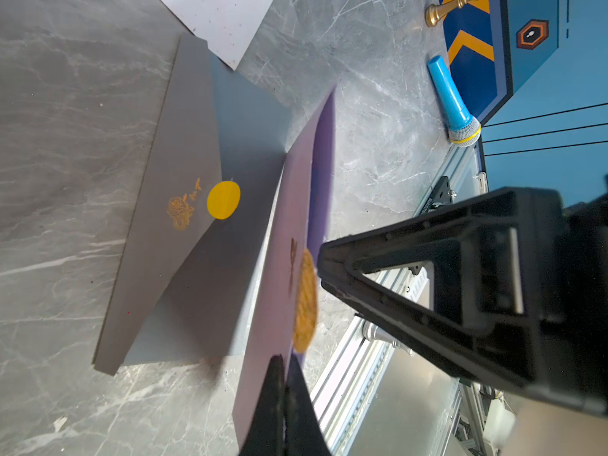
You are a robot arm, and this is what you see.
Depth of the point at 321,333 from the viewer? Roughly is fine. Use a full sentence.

The distance between the lens and the point at 321,333 is 12 in.

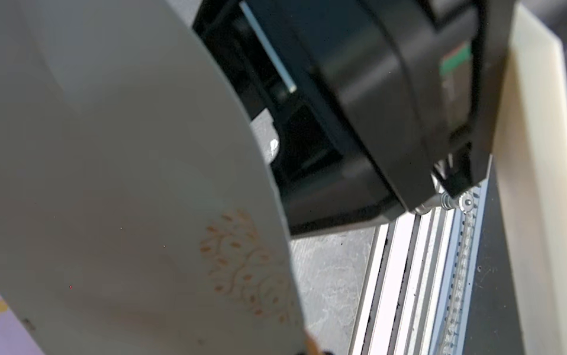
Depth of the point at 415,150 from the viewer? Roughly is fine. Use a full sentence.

The distance between the lens and the point at 415,150 is 3 in.

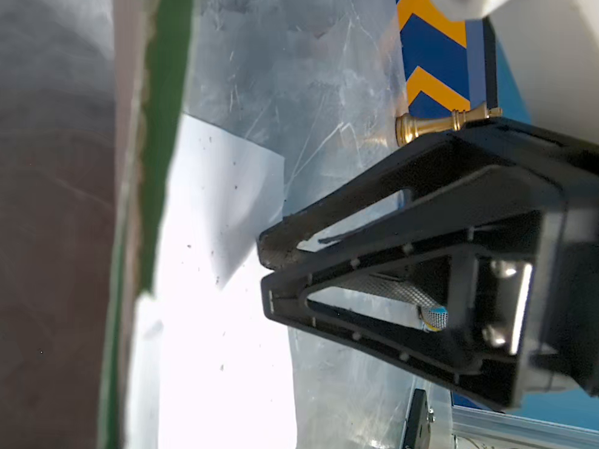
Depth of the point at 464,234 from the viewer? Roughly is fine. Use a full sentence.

The distance between the lens and the point at 464,234 is 5 in.

